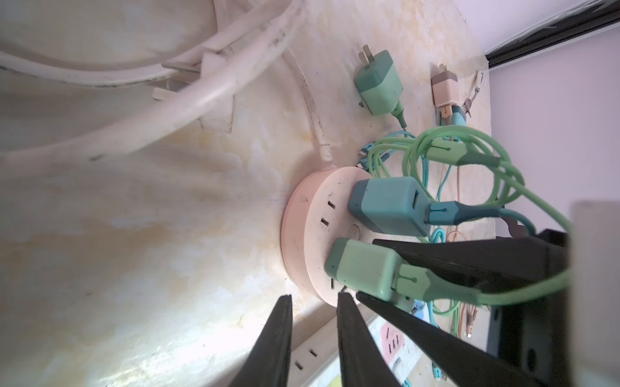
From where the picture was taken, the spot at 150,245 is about 11.1 cm away.
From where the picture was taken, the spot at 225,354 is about 13.2 cm away.
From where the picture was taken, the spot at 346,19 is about 21.8 cm away.
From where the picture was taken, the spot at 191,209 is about 12.3 cm away.
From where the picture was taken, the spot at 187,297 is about 12.0 cm away.
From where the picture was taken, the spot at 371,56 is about 21.7 cm away.
